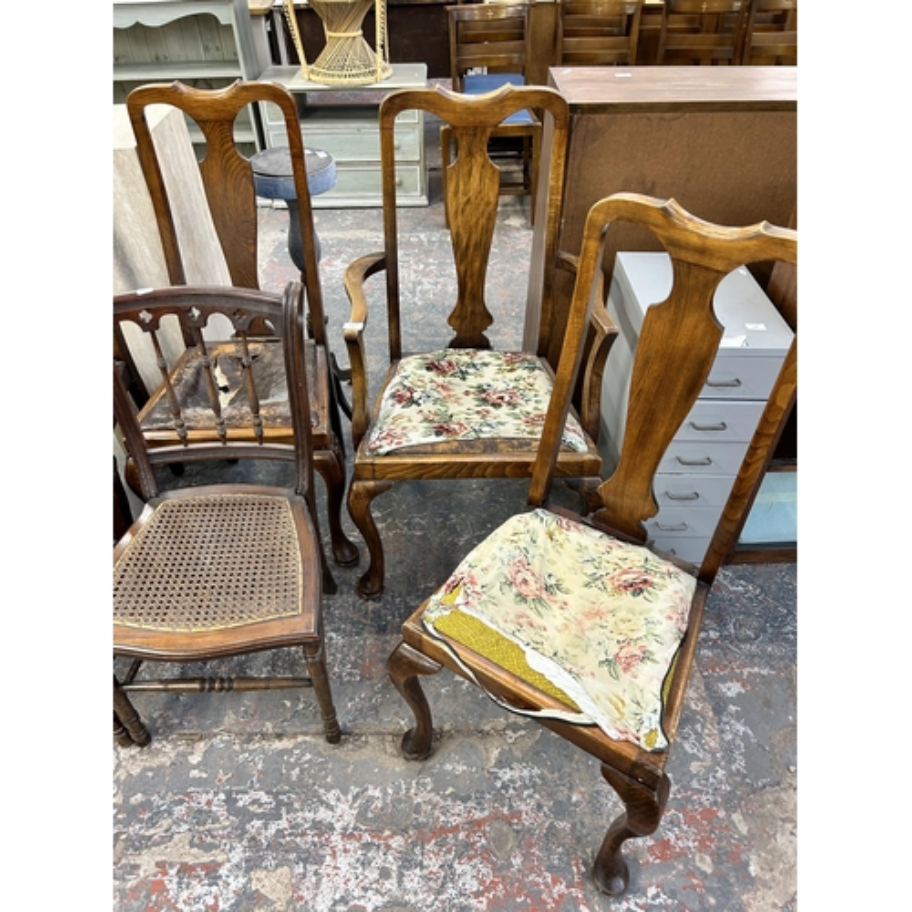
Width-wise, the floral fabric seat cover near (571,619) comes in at thirty-eight centimetres.
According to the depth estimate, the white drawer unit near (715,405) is one hundred sixty-six centimetres from the camera.
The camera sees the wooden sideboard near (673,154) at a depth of one hundred eighty-two centimetres.
